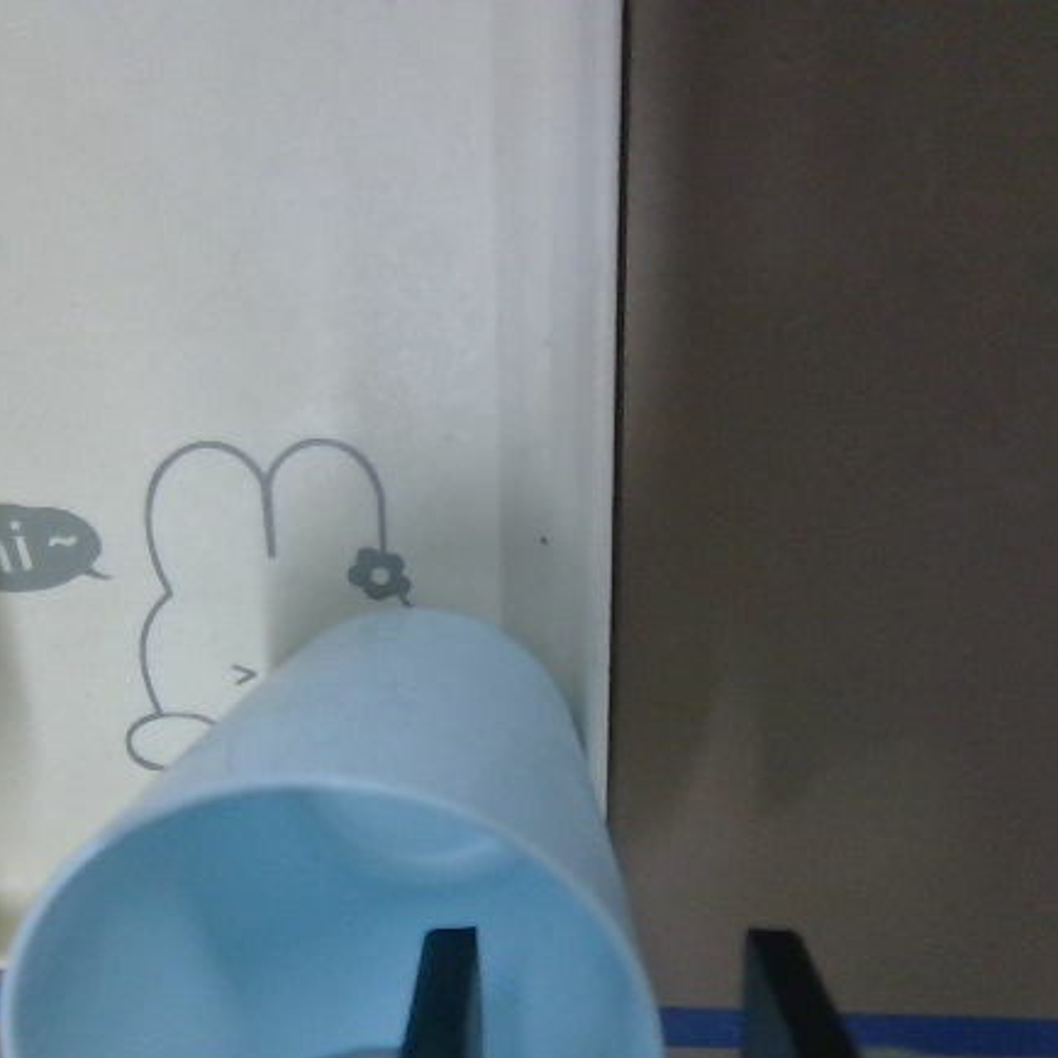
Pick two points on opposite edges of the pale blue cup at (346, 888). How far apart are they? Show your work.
True span ~ 6.5 cm
Endpoints: (49, 888), (622, 888)
Span in the image = 622 - 49 = 573 px
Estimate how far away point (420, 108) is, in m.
0.173
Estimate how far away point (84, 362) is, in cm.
18.8
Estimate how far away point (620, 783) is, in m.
0.213
